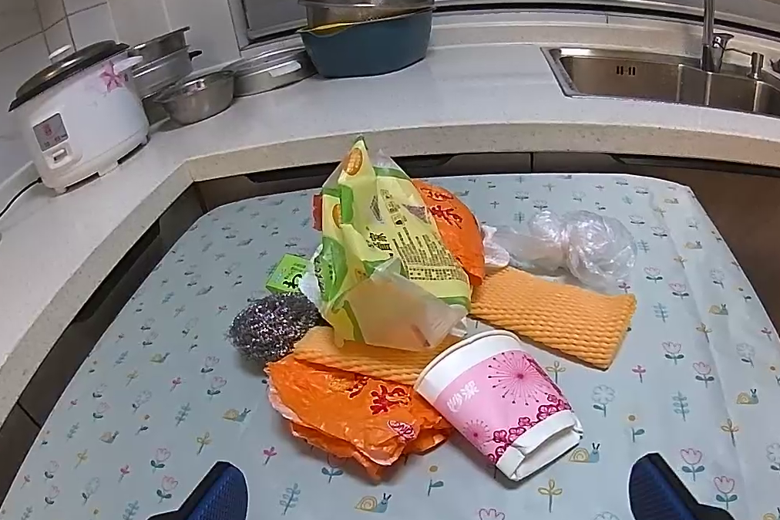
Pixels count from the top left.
<question>If the steel scrubber were slid straight up to the top edge of the photo, would it still be in the left half?</question>
<answer>yes</answer>
<question>If the picture were gradually cropped from its right side, which of the steel scrubber or the rice cooker would survive longer?</question>
<answer>the rice cooker</answer>
<question>To slide the pink paper cup away from the rice cooker, which way do I push it, left or right, from the camera's view?</question>
<answer>right</answer>
<question>If I tell someone to run a cable straight from the camera to one object, which needs more cable, the rice cooker or the steel scrubber?</question>
<answer>the rice cooker</answer>
